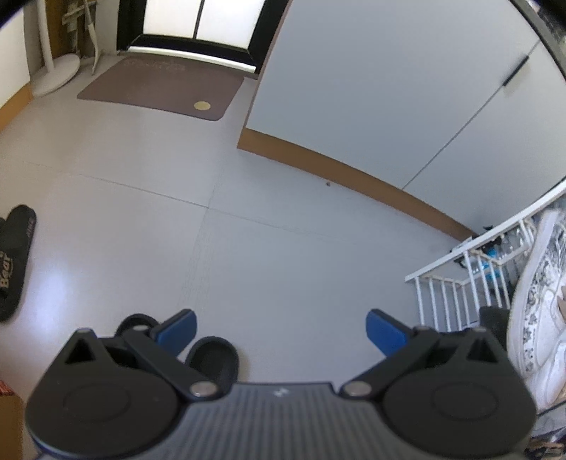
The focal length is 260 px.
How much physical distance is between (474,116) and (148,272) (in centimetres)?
83.9

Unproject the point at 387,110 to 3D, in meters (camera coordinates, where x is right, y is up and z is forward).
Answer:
(0.247, 0.336, 0.527)

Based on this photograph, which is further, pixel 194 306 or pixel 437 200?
pixel 437 200

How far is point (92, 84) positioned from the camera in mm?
653

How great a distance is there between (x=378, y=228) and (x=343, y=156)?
242 mm

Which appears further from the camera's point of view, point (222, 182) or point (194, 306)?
point (222, 182)

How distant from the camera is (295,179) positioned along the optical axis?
2.399 ft

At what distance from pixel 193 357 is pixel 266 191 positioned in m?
0.45

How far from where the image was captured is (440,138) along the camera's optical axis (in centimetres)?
55.2

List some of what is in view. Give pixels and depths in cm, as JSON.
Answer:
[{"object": "brown mat", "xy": [163, 85], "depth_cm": 74.8}]

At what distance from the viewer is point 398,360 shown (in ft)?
0.24

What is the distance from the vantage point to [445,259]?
59.1 centimetres

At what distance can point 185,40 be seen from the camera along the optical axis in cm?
78.8

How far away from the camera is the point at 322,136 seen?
0.63 metres

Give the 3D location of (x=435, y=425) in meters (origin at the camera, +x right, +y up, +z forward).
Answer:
(0.035, -0.039, 0.043)

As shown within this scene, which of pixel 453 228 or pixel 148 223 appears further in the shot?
pixel 453 228

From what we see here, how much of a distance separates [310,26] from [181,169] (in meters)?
0.46

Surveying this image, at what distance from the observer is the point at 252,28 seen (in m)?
0.76
